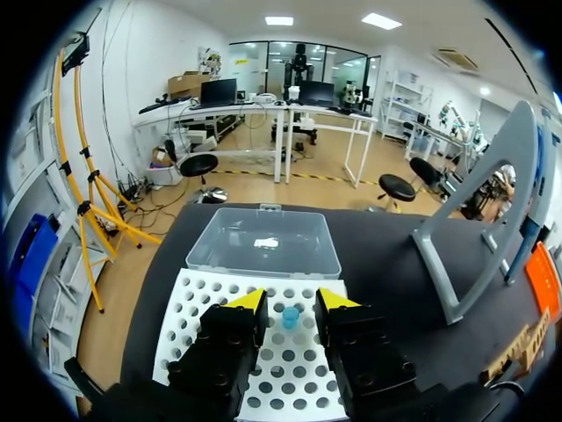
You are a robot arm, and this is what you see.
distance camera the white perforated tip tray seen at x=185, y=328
3.6 inches
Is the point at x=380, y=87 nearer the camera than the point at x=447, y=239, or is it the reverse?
the point at x=447, y=239
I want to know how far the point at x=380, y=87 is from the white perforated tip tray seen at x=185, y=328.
200.5 inches
